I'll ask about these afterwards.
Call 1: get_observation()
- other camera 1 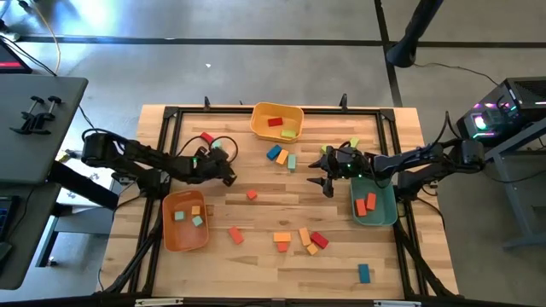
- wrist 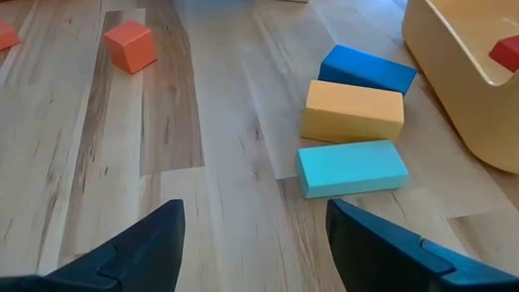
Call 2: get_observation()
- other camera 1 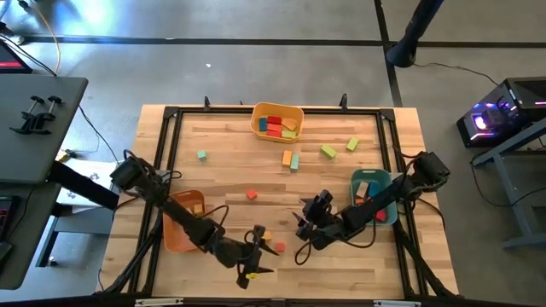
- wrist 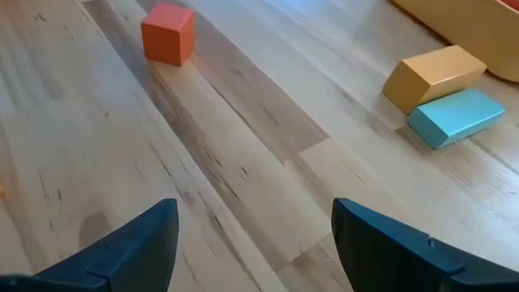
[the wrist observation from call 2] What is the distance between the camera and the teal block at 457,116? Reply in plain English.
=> 214 mm or so.
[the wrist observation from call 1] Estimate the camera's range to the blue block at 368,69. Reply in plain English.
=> 226 mm or so.
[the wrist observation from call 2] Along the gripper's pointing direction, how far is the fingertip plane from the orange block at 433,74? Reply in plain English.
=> 128 mm along the approach axis.
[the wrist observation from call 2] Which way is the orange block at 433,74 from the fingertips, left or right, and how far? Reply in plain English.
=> Something like 129 mm to the right.
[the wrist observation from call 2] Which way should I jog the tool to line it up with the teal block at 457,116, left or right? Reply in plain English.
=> It's right for the teal block at 457,116.
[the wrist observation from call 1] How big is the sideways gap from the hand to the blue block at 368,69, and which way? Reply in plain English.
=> About 88 mm to the right.
